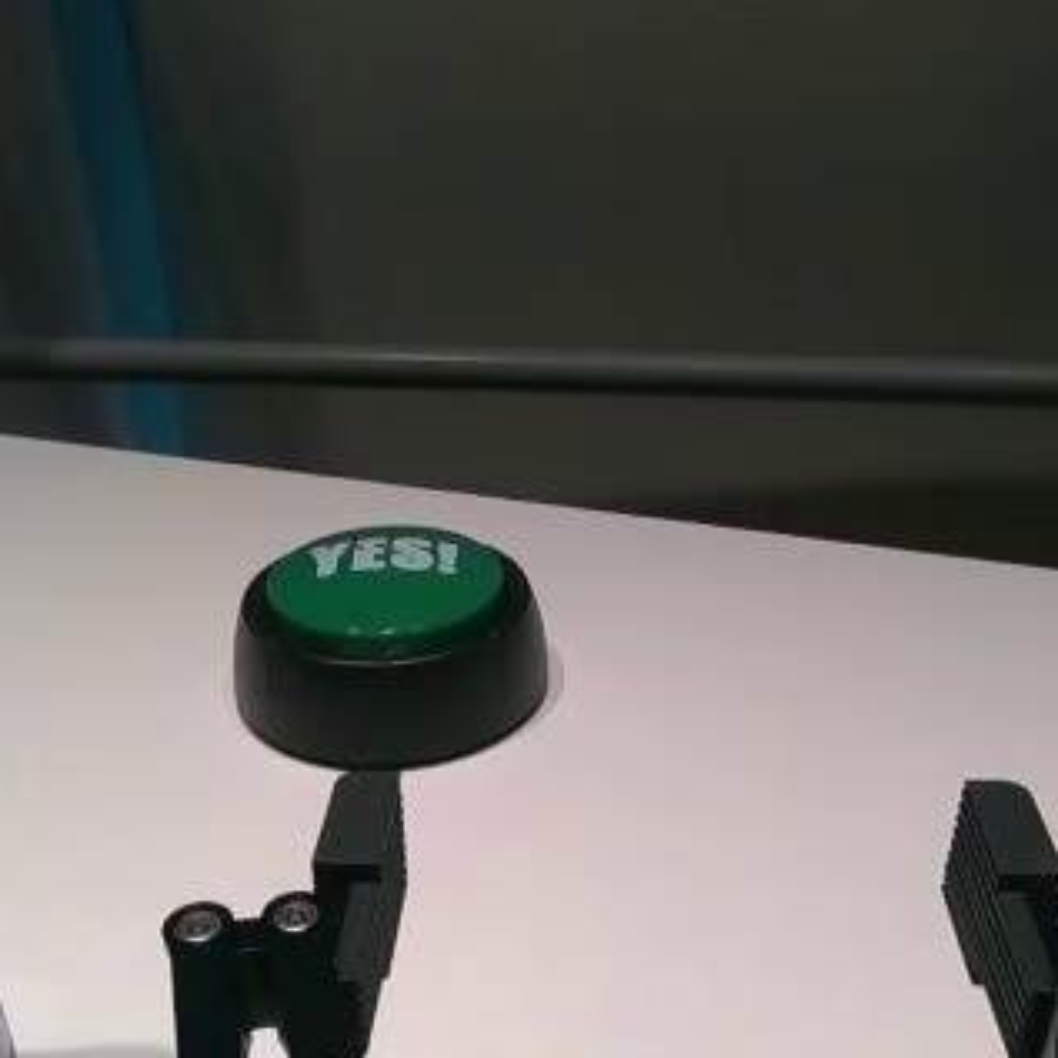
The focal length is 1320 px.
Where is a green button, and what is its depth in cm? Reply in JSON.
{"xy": [378, 589], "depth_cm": 35.0}
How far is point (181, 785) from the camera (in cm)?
34.5
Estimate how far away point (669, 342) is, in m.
0.910
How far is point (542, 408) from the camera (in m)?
0.943
